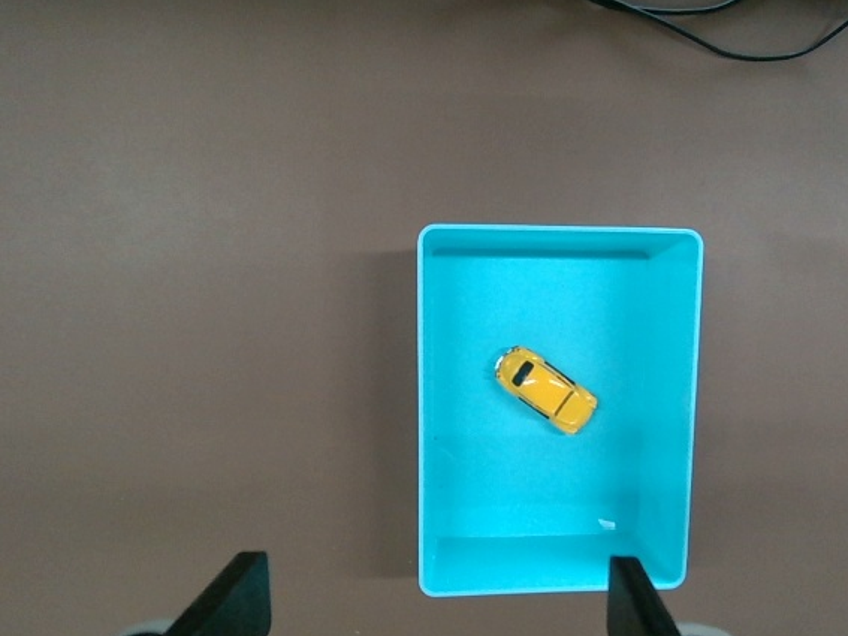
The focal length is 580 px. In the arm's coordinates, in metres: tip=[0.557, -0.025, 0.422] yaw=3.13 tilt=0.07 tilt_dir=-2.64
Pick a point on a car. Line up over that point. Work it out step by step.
Car: at (545, 392)
Spot straight below the gripper: (440, 384)
Gap right in the image ≈ 0.098 m
Gap up in the image ≈ -0.004 m
Image right, in the arm's axes = (cos(yaw), sin(yaw)) = (cos(3.13), sin(3.13)) = (-1.000, 0.012)
Image up, in the arm's axes = (-sin(yaw), cos(yaw)) = (-0.012, -1.000)
Move = gap right × image right + gap up × image up = 0.098 × (-1.000, 0.012) + (-0.004) × (-0.012, -1.000) = (-0.098, 0.005) m
Target = tip + move = (0.557, -0.025) + (-0.098, 0.005) = (0.459, -0.020) m
Distance to move = √((-0.098)² + 0.005²) = 0.098 m
Lined up already (within 0.02 m)? 0.098 ≥ 0.02, so no
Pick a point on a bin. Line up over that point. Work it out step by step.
Bin: at (558, 232)
Spot straight below the gripper: (440, 384)
Gap right in the image ≈ 0.102 m
Gap up in the image ≈ 0.138 m
Image right, in the arm's axes = (cos(yaw), sin(yaw)) = (cos(3.13), sin(3.13)) = (-1.000, 0.012)
Image up, in the arm's axes = (-sin(yaw), cos(yaw)) = (-0.012, -1.000)
Move = gap right × image right + gap up × image up = 0.102 × (-1.000, 0.012) + 0.138 × (-0.012, -1.000) = (-0.104, -0.137) m
Target = tip + move = (0.557, -0.025) + (-0.104, -0.137) = (0.453, -0.162) m
Distance to move = √((-0.104)² + (-0.137)²) = 0.172 m
Lined up already (within 0.02 m)? 0.172 ≥ 0.02, so no
